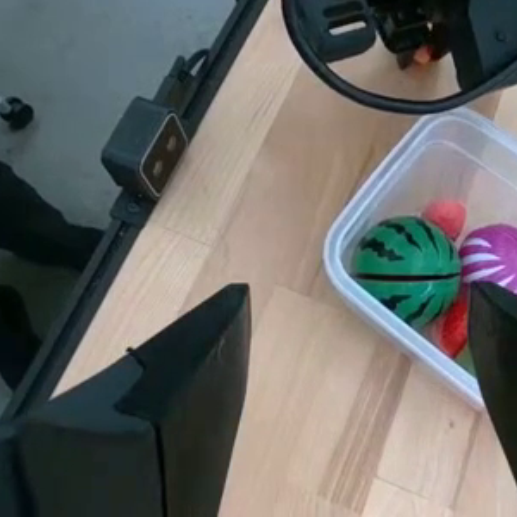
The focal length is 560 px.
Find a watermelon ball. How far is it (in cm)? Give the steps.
Pixel: (407, 266)
Edges: (372, 229), (449, 306)
Apparent span = √((449 - 372)² + (306 - 229)²) = 109 px
Real span ≈ 5.6 cm
Depth = focal length × real span / apparent span = 560 × 5.6 / 109 = 28.8 cm
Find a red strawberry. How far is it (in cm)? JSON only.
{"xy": [452, 324], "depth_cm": 28.7}
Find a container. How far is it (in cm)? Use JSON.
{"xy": [457, 157], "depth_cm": 31.1}
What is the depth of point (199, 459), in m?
0.073
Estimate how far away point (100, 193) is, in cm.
116.2
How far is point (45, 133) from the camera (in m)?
1.208
